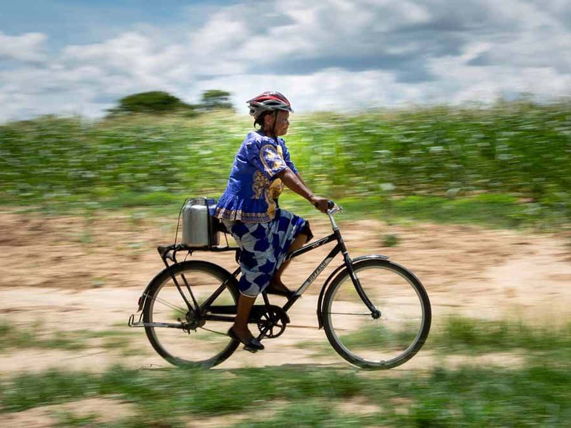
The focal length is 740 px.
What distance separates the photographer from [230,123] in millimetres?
18050

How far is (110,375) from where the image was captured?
5.19m

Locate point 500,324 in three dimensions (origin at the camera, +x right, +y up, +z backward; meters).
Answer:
(1.81, -0.93, -6.21)

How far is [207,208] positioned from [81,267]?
482 cm

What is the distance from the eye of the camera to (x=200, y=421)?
14.0 feet

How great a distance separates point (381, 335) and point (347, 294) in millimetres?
421

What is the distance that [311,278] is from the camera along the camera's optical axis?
5.66m

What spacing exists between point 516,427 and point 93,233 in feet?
27.9

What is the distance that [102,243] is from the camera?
10.8 metres

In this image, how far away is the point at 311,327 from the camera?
22.5 ft

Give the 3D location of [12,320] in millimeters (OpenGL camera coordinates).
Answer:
(-2690, -1051, -7303)

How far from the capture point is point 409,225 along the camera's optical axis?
11.0 metres

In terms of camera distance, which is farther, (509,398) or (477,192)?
(477,192)

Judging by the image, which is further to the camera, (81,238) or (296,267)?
(81,238)

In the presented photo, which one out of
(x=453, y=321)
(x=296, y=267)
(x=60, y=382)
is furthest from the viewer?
(x=296, y=267)

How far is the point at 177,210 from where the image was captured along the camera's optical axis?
41.5 ft

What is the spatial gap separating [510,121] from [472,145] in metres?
1.16

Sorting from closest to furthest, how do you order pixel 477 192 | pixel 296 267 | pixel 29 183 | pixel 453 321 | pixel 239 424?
pixel 239 424 < pixel 453 321 < pixel 296 267 < pixel 477 192 < pixel 29 183

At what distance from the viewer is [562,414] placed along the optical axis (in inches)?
162

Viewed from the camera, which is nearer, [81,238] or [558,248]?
[558,248]

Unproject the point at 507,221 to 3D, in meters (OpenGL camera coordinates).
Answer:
(3.29, -0.10, -10.99)

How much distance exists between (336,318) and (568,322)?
217 centimetres

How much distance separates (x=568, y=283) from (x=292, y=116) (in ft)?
32.7
